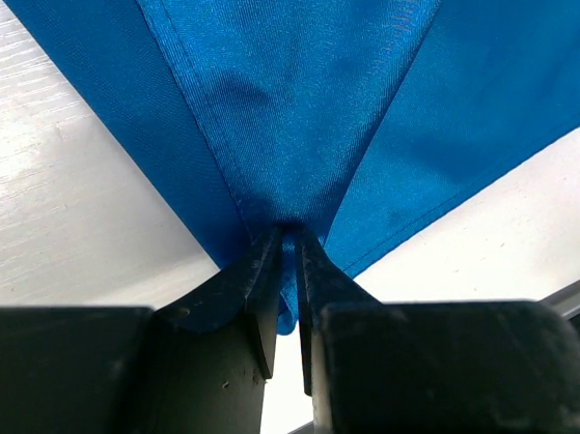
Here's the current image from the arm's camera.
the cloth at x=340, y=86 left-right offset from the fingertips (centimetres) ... 2 right
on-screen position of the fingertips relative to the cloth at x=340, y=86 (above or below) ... below
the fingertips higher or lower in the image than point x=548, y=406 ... higher
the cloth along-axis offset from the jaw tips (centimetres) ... 3
